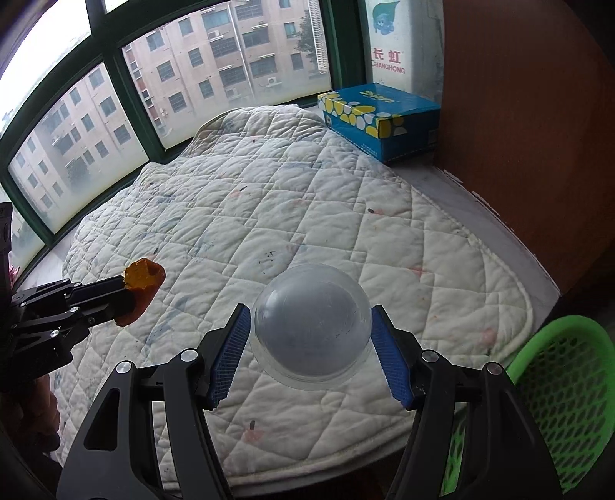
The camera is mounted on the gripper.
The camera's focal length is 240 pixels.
### Which object lies further away from the lens, pixel (182, 230) or pixel (312, 347)?
pixel (182, 230)

### For this image, determine the depth of pixel (366, 145). [m] Leave out the unit.
0.368

### Guess how far pixel (366, 425) is from the lens. [m] Leave out the unit.
0.150

### Which is further off, pixel (270, 385) or pixel (233, 216)?
pixel (233, 216)

### how far is pixel (182, 230) from pixel (366, 425) in real life
[m] Leave out the unit.
0.365

### what depth is pixel (329, 117) at
[m] Leave out the unit.
0.443

### Compute the norm of the vector from pixel (312, 347) to pixel (329, 117). [m] Leave out the unit.
0.469

